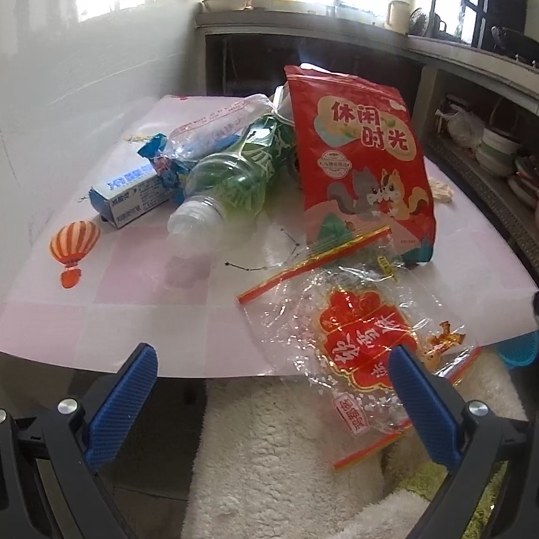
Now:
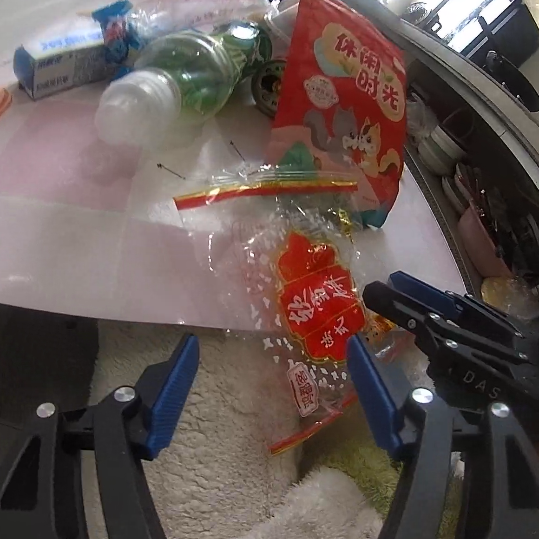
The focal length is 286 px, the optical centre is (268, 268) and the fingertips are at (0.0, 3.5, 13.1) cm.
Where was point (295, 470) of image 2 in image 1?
[373, 492]
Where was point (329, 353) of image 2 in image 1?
[380, 382]
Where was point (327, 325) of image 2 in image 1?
[377, 358]
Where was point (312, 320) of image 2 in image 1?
[359, 357]
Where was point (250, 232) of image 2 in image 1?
[297, 302]
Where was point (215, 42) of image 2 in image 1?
[237, 156]
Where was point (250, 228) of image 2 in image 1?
[298, 299]
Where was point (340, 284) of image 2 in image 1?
[392, 320]
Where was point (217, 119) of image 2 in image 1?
[266, 211]
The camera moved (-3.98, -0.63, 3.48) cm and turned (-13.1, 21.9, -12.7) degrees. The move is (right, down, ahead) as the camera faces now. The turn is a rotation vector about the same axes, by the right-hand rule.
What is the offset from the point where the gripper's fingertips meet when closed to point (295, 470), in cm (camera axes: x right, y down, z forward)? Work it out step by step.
Same point in image 1: (373, 492)
Lens distortion: too large to triangulate
Estimated depth ≈ 13.0 cm
Right of the camera ≈ 1.5 cm
Down from the camera ≈ 11.3 cm
From the fingertips = (right, down, depth) - fingertips = (1.5, 11.3, 13.0) - (0.0, 3.5, 13.1) = (1.5, 7.8, -0.1) cm
If I closed now, would that point be between the fingertips? no
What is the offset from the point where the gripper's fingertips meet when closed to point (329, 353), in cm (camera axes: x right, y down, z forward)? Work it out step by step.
Same point in image 1: (380, 382)
Lens distortion: significant, but it mostly cancels in the depth
With the camera's turn undone = (380, 382) rotated by (13.1, -21.9, 12.7) degrees = (245, 315)
Disparity in x = 245 - 329 = -84 px
Pixels from centre = 245 - 268 = -23 px
Depth = (focal length · move right - pixels from centre · move ahead) / disparity = (286 · (-3.98) - (-23) · 3.48) / (-84) = (-1138.28 - (-80.04)) / (-84) = -1058.24 / (-84) = 12.6 cm
Right of the camera ≈ 2.8 cm
Down from the camera ≈ 4.0 cm
From the fingertips = (right, down, depth) - fingertips = (2.8, 4.0, 12.6) - (0.0, 3.5, 13.1) = (2.8, 0.5, -0.5) cm
If I closed now, would that point be between the fingertips? maybe
